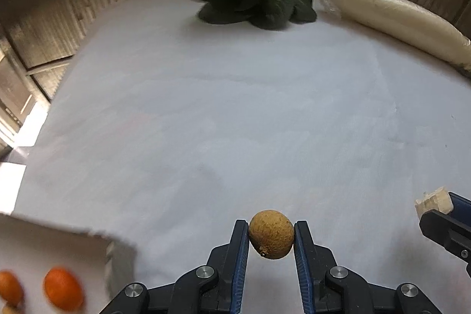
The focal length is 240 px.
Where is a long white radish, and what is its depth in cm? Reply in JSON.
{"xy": [401, 18], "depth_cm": 24.3}
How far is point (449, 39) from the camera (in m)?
0.24
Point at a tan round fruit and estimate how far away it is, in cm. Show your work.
Pixel: (271, 230)
Edge pixels: (254, 216), (289, 251)
Size in the image = √((289 - 254)² + (251 - 216)²) = 49 px
Real size ≈ 2.4 cm
Distance from the camera = focal length × real size / size in the image = 240 × 2.4 / 49 = 11.8 cm
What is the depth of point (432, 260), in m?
0.15
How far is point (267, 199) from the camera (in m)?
0.16
